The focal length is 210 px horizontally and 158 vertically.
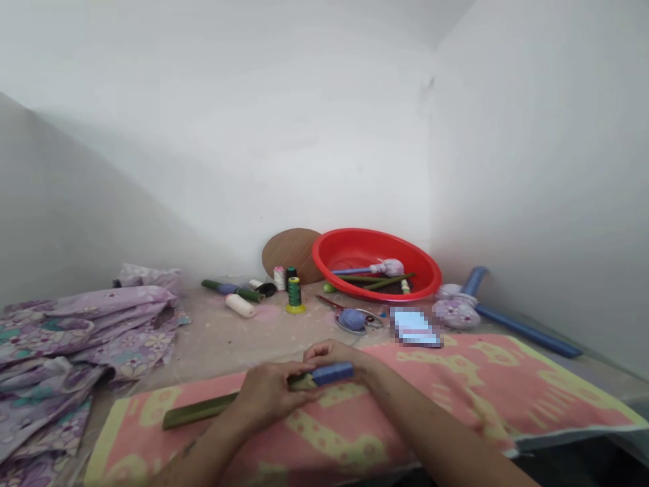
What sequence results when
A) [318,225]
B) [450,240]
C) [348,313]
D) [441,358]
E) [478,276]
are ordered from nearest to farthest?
[441,358], [348,313], [478,276], [318,225], [450,240]

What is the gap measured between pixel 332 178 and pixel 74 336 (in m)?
0.925

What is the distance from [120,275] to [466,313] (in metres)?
0.824

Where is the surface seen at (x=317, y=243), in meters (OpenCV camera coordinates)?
(-0.027, 0.000, 0.692)

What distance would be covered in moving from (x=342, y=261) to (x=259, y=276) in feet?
1.123

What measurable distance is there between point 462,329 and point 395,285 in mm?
222

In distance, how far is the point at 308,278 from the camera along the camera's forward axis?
855mm

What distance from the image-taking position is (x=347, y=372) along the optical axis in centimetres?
32.0

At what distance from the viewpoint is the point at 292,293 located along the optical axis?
59.9 cm

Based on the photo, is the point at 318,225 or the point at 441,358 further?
the point at 318,225

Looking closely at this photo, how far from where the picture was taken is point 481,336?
529 millimetres

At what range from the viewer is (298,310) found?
615 mm

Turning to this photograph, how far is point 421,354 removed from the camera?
0.451 m

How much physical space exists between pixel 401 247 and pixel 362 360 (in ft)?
1.714

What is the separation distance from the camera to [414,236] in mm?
977

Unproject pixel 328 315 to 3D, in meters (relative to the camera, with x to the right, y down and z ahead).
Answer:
(0.005, 0.261, 0.593)

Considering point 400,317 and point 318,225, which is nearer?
point 400,317

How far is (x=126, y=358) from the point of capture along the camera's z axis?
0.335 m

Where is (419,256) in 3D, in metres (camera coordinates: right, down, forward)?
(0.305, 0.057, 0.781)

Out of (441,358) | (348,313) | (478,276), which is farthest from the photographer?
(478,276)

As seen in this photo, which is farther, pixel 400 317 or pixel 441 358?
pixel 400 317

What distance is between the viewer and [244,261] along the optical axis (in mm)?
776

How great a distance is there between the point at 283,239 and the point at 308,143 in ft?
1.625
